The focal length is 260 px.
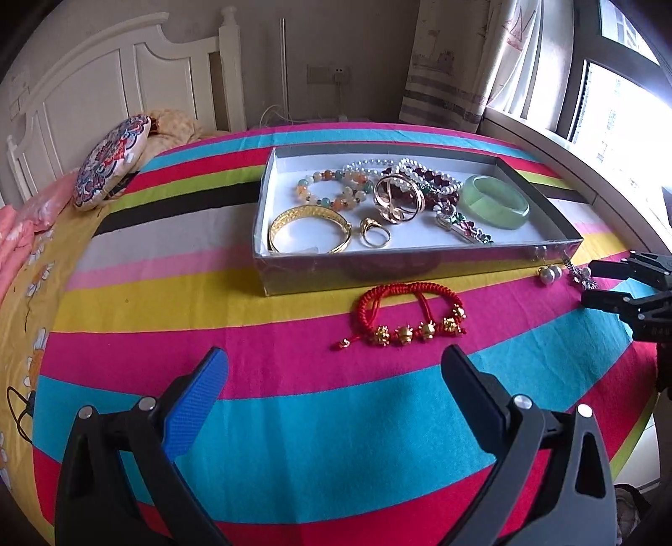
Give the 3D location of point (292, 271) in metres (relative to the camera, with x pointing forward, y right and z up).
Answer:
(0.142, -0.023, 0.003)

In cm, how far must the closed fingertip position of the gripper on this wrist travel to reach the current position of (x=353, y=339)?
1.2

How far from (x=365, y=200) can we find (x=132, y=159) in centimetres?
72.1

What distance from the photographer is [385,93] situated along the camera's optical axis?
0.908 m

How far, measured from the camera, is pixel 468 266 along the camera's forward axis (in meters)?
0.161

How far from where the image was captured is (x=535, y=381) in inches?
4.51

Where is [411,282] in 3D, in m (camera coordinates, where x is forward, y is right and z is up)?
(0.165, 0.050, -0.004)

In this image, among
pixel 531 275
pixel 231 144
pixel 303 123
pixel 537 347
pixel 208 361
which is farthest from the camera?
pixel 303 123

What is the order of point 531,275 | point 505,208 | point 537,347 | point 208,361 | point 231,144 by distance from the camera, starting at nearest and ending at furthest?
point 208,361
point 537,347
point 531,275
point 505,208
point 231,144

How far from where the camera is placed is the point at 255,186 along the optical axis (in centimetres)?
25.0

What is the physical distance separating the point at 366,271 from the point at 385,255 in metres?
0.016

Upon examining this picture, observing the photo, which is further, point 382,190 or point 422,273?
point 382,190

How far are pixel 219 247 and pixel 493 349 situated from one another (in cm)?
20.5

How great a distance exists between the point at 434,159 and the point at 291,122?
2.643ft

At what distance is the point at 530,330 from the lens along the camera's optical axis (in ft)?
0.458

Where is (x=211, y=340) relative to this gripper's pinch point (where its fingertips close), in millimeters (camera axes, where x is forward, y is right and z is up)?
(4, -71, -2)

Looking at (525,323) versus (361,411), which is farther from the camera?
(525,323)

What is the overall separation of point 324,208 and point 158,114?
1.002 metres

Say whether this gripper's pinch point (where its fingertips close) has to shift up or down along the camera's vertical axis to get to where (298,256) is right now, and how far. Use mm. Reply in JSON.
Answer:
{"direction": "up", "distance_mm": 45}

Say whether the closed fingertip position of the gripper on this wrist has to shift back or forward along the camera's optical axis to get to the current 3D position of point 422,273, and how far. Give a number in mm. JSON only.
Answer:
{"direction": "forward", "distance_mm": 29}

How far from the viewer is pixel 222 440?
9.8 centimetres

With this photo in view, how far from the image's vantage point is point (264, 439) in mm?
101

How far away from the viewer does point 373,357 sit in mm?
132

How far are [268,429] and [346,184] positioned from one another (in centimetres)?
21.6

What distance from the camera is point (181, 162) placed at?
0.314 m

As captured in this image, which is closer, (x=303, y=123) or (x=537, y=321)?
(x=537, y=321)

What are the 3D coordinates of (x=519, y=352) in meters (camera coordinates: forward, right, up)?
(0.129, 0.117, -0.048)
